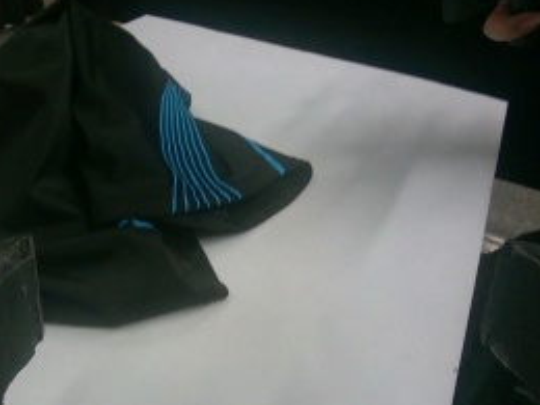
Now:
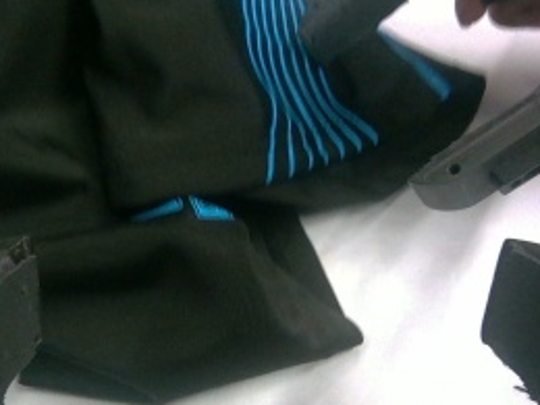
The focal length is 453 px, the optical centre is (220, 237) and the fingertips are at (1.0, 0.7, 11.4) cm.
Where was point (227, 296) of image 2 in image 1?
[150, 264]
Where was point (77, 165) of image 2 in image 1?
[74, 206]
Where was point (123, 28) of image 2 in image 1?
[97, 141]
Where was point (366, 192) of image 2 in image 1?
[238, 225]
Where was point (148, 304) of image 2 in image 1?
[110, 270]
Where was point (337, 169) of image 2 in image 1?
[218, 212]
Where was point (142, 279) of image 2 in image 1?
[107, 257]
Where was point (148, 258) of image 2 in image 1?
[110, 245]
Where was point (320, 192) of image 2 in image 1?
[209, 223]
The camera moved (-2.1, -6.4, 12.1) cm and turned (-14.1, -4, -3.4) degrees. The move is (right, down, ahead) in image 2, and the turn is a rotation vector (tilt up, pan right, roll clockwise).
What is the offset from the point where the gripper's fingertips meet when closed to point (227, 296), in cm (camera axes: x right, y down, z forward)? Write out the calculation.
In image 1: (150, 264)
Lens distortion: small
Without the rotation = (150, 264) rotated by (14.1, 4, 3.4) degrees = (183, 148)
Parallax in y = 148 - 296 = -148 px
Pixels from centre = 148 - 237 = -89 px
Depth = (focal length × move down - pixels from centre × move ahead) / parallax = (453 × (-6.4) - (-89) × 12.1) / (-148) = (-2899.2 - (-1076.9)) / (-148) = -1822.3 / (-148) = 12.3 cm
Right of the camera = (x - centre x) × depth / focal length = (227 - 220) × 12.3 / 453 = 0.2 cm
Down from the camera = (y - centre y) × depth / focal length = (296 - 237) × 12.3 / 453 = 1.6 cm
Offset = (right, down, depth) - fingertips = (0.2, 1.6, 12.3) - (1.0, 0.7, 11.4) = (-0.8, 0.9, 0.9) cm
If I closed now, would that point be between the fingertips? maybe
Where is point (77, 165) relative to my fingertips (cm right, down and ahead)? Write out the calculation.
In image 1: (74, 206)
Lens distortion: small
Without the rotation = (74, 206) rotated by (14.1, 4, 3.4) degrees = (107, 83)
Parallax in y = 83 - 165 = -82 px
Pixels from centre = 83 - 237 = -154 px
Depth = (focal length × move down - pixels from centre × move ahead) / parallax = (453 × (-6.4) - (-154) × 12.1) / (-82) = (-2899.2 - (-1863.4)) / (-82) = -1035.8 / (-82) = 12.6 cm
Right of the camera = (x - centre x) × depth / focal length = (77 - 220) × 12.6 / 453 = -4.0 cm
Down from the camera = (y - centre y) × depth / focal length = (165 - 237) × 12.6 / 453 = -2.0 cm
Offset = (right, down, depth) - fingertips = (-4.0, -2.0, 12.6) - (1.0, 0.7, 11.4) = (-5.0, -2.7, 1.2) cm
If I closed now, would that point be between the fingertips? no
